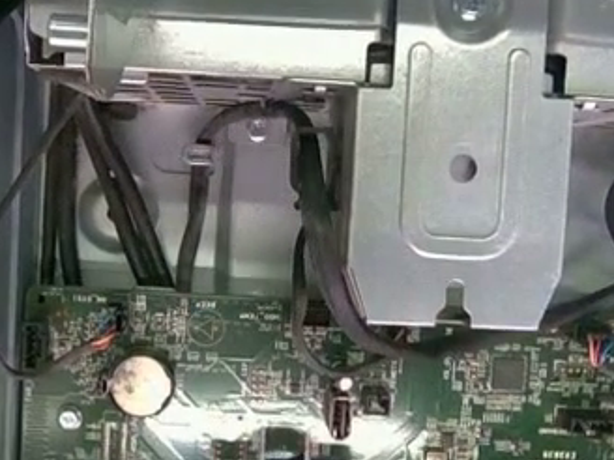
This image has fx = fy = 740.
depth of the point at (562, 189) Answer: 169 millimeters from the camera.
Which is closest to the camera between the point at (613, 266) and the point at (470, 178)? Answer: the point at (470, 178)
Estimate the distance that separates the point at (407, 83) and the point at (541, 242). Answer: About 47 millimeters.
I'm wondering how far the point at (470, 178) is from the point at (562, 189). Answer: Looks like 21 millimeters.
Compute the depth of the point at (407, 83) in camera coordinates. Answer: Its depth is about 164 millimeters.
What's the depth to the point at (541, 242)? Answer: Close to 169 millimeters.
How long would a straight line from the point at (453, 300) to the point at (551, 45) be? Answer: It's about 61 millimeters.
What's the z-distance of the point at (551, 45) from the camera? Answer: Its depth is about 168 millimeters.
